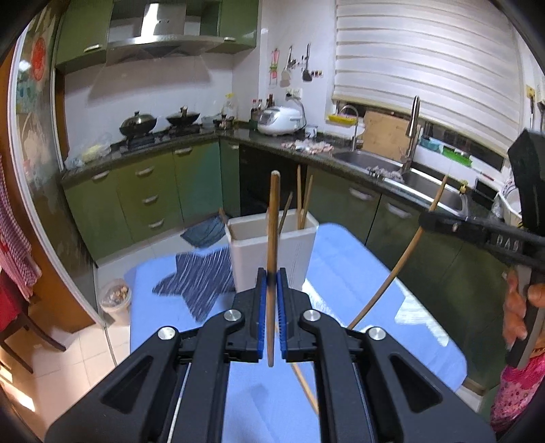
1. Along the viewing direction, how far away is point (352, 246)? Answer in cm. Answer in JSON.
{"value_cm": 54.2}
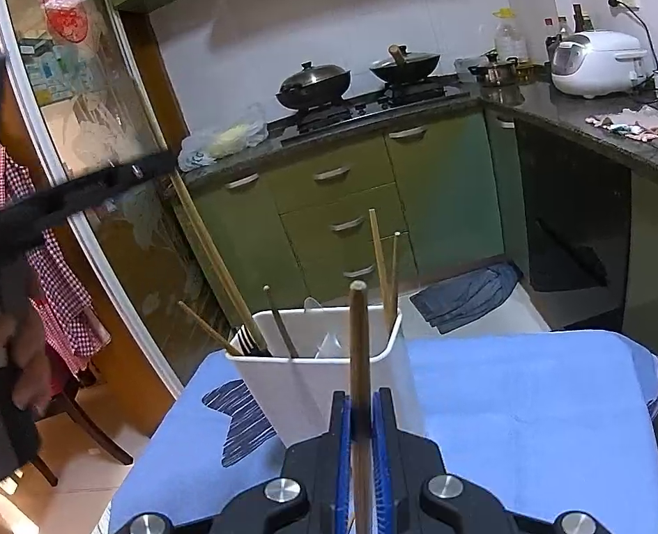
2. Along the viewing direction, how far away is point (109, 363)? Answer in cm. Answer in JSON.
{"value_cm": 134.6}
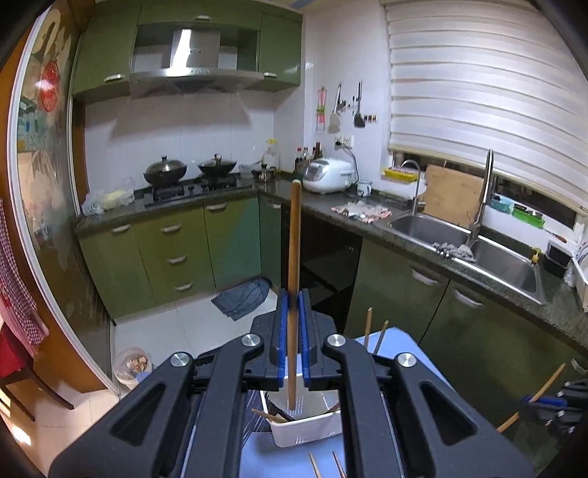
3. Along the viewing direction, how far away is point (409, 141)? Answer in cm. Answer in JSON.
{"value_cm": 118.4}
